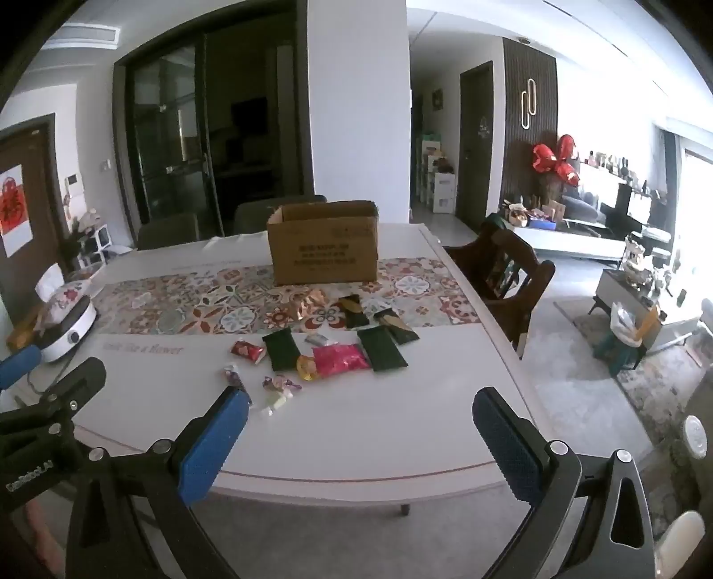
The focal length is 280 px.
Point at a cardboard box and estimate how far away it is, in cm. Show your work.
Location: (317, 242)
Edges: (269, 245), (377, 240)
Apparent size = √((377 − 269)² + (245 − 240)²) = 108 px
Real size ≈ 22.6 cm
Distance = focal length × real size / apparent size = 280 × 22.6 / 108 = 58.6 cm
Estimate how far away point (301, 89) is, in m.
1.192
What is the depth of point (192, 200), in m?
1.618
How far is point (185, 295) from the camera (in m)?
0.594
